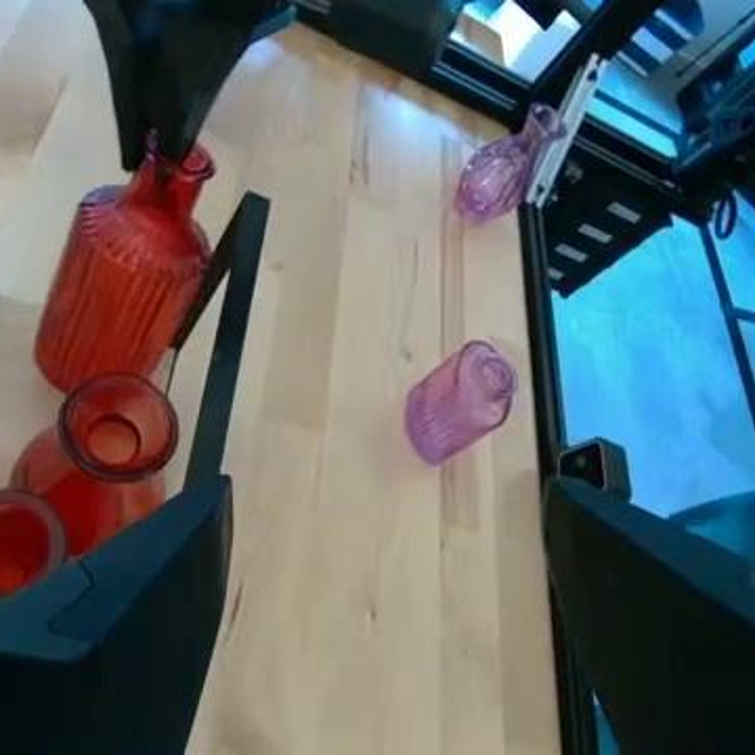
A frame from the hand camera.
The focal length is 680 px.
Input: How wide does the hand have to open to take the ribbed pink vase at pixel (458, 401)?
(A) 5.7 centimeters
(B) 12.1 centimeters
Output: A
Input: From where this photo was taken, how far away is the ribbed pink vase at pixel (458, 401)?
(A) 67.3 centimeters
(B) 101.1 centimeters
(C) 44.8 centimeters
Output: C
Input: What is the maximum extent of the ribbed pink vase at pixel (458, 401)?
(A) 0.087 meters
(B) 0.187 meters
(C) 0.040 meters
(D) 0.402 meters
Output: A
